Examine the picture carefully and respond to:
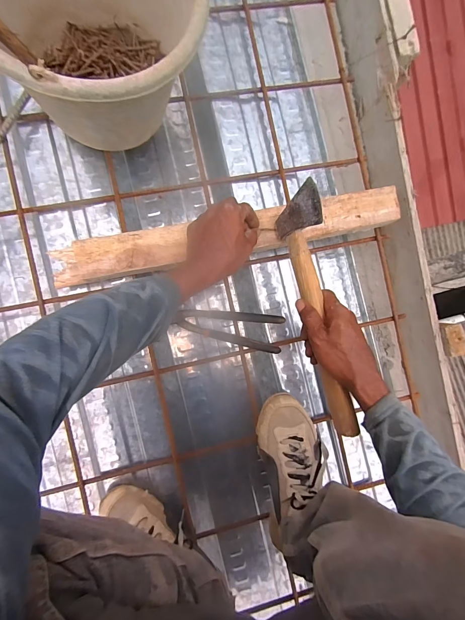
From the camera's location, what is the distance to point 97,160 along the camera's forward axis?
50.7 centimetres

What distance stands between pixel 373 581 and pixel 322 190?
617 mm

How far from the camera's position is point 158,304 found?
32.8 cm

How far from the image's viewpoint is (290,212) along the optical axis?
42.4cm

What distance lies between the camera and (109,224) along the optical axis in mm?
510

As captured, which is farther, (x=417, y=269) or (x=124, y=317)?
(x=417, y=269)

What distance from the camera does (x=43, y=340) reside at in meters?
0.24

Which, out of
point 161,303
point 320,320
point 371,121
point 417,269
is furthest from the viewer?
point 371,121

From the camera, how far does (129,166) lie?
0.57 metres

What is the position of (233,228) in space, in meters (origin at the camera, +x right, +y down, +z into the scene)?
(0.002, -0.106, 0.392)

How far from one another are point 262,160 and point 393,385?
517 millimetres

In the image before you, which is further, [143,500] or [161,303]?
[143,500]

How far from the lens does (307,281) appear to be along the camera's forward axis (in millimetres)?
429

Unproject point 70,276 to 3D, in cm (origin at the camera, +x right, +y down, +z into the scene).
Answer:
(-25.5, -5.3, 47.5)

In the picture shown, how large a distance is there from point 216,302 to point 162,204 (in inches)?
8.35

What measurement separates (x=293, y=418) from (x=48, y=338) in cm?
38.7

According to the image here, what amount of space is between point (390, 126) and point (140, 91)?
445 mm

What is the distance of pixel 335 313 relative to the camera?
0.40 meters

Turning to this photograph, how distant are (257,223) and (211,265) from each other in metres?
0.14

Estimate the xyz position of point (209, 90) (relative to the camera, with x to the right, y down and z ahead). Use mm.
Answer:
(-40, -384, 527)

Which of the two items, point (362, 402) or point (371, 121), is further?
point (371, 121)

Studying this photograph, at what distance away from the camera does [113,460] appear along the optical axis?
0.51 metres

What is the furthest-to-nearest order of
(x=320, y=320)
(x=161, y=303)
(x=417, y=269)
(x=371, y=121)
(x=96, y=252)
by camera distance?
(x=371, y=121)
(x=417, y=269)
(x=96, y=252)
(x=320, y=320)
(x=161, y=303)
